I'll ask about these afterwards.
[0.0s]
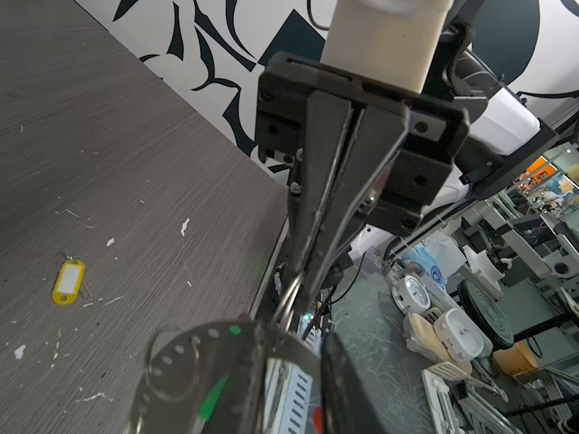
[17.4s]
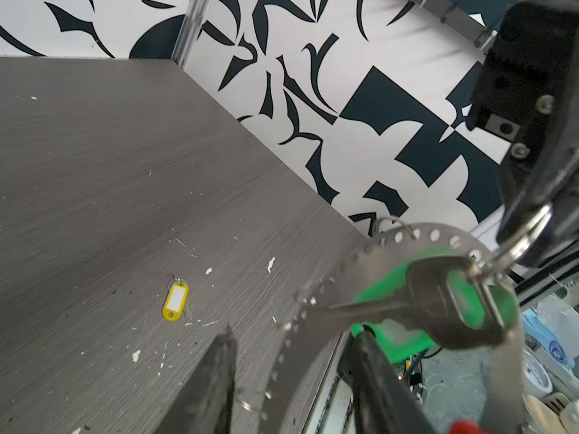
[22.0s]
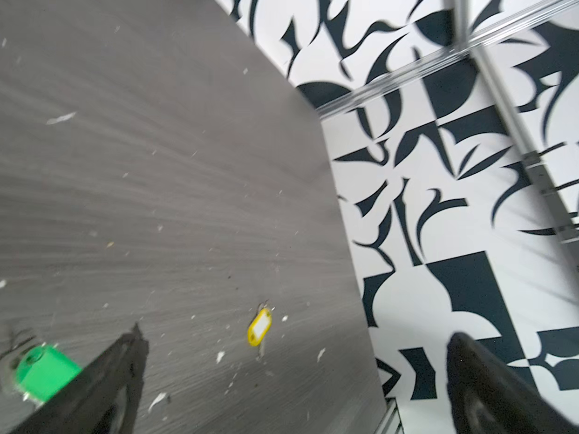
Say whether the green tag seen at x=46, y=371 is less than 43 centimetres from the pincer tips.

Yes

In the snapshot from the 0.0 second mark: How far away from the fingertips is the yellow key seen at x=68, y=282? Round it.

Something like 35 centimetres.

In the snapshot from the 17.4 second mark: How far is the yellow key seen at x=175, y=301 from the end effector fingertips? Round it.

Distance is 34 centimetres.

